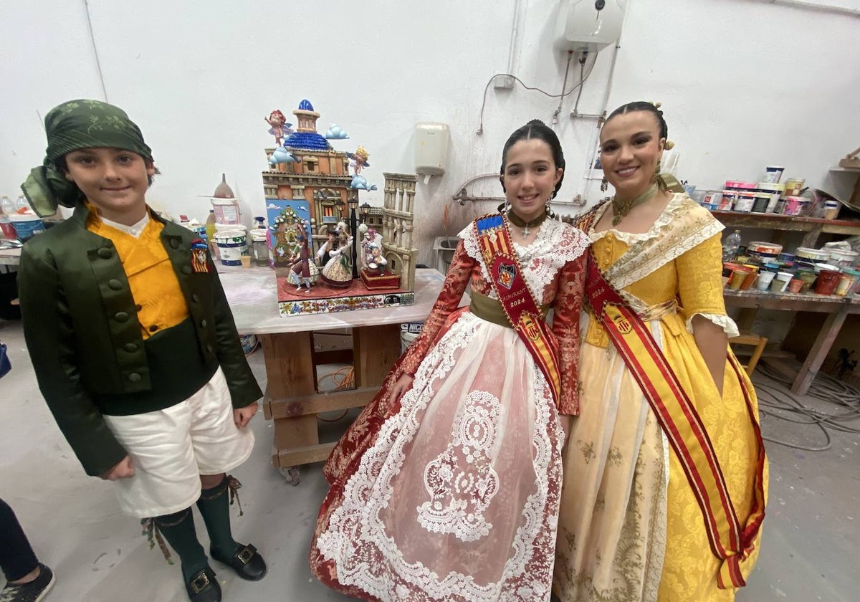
object width the miniature blue-domed tower (m)	0.33
the miniature blue-domed tower/the green knee sock seen at (218, 519) closer to camera	green knee sock
the red and yellow sash seen at (681, 426) camera range (m)	1.17
